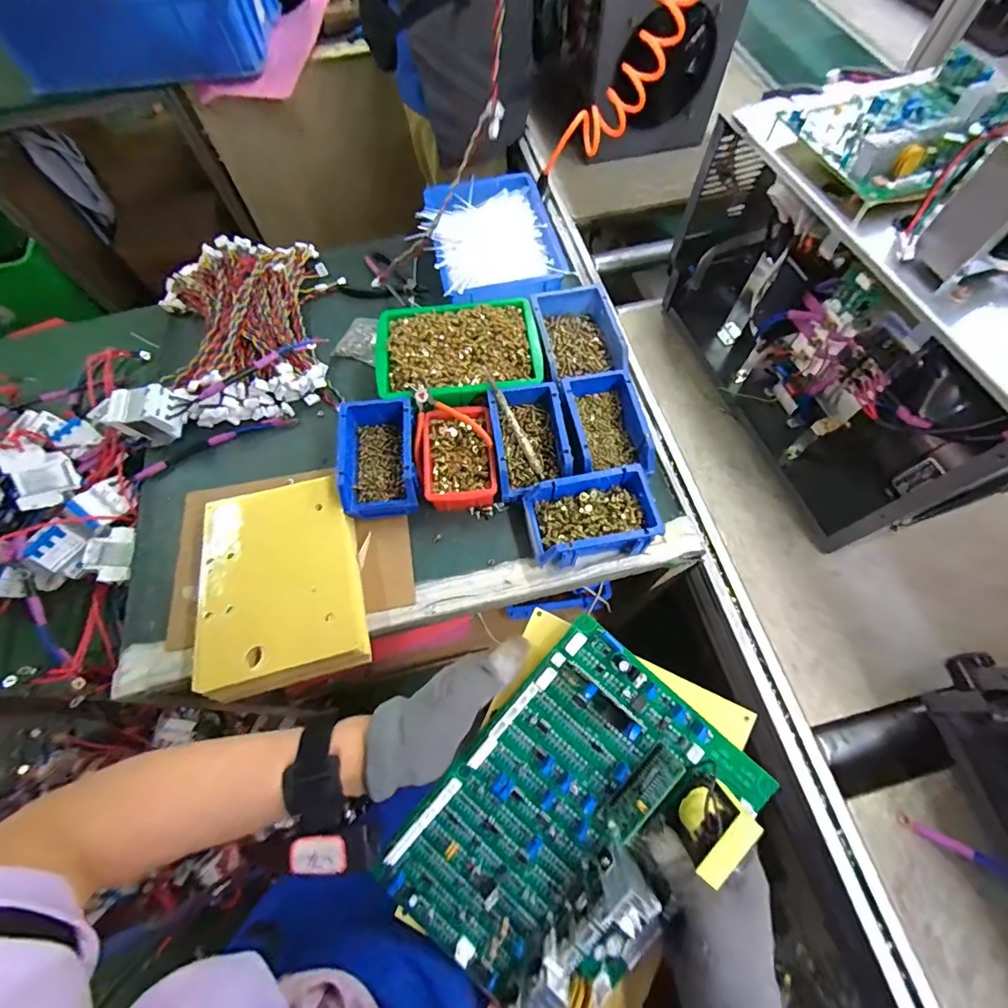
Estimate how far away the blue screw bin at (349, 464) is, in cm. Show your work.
Opposite edges: (375, 399), (375, 519)
Actual size ~ 17.2 cm
Apparent size = 519 - 399 = 120 px
Focal length ~ 450 px
Depth = focal length * actual size / apparent size = 450 * 17.2 / 120 = 64.5 cm
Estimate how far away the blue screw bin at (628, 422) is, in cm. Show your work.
Opposite edges: (623, 372), (646, 475)
Actual size ~ 15.7 cm
Apparent size = sqrt((646 - 623)**2 + (475 - 372)**2) = 106 px
Depth = focal length * actual size / apparent size = 450 * 15.7 / 106 = 66.7 cm
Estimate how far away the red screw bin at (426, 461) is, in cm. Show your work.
Opposite edges: (441, 402), (441, 511)
Actual size ~ 15.9 cm
Apparent size = 511 - 402 = 109 px
Depth = focal length * actual size / apparent size = 450 * 15.9 / 109 = 65.6 cm
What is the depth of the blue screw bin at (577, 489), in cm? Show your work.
Opposite edges: (527, 528), (656, 505)
Actual size ~ 17.4 cm
Apparent size = sqrt((656 - 527)**2 + (528 - 505)**2) = 131 px
Depth = focal length * actual size / apparent size = 450 * 17.4 / 131 = 59.8 cm
